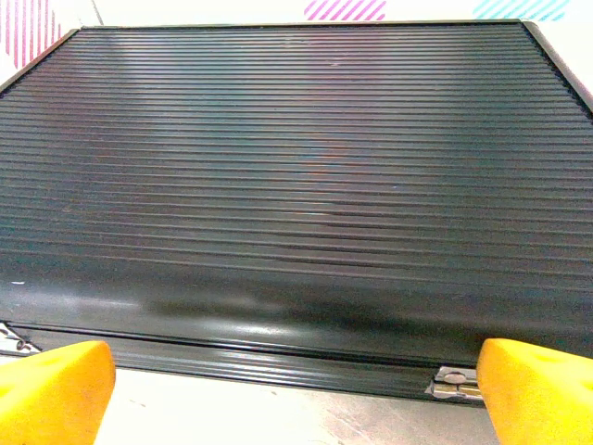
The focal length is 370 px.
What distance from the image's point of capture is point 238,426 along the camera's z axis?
13.7 centimetres

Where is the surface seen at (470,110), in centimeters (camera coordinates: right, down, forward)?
(7.5, -4.7, 15.1)

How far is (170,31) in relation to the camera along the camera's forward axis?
22.8 centimetres

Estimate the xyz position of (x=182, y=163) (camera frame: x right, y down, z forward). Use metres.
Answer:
(-0.042, -0.023, 0.139)

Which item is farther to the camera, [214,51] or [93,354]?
[214,51]

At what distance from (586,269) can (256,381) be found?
0.12m

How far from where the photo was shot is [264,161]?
0.449 ft

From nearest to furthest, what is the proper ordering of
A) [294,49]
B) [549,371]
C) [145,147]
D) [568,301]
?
[549,371] < [568,301] < [145,147] < [294,49]

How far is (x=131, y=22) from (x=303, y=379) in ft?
1.57

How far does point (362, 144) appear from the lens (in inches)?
5.54

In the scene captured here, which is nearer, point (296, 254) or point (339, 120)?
point (296, 254)

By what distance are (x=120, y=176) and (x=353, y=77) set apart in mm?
114

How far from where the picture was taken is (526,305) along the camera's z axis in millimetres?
93

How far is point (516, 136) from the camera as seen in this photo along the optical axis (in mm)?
139

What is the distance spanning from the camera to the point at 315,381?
0.13 metres

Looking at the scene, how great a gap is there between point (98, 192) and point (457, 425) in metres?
0.16

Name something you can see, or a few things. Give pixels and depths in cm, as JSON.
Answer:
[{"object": "black case", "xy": [296, 167], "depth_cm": 13.4}]

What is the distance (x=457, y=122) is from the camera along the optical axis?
5.77 inches
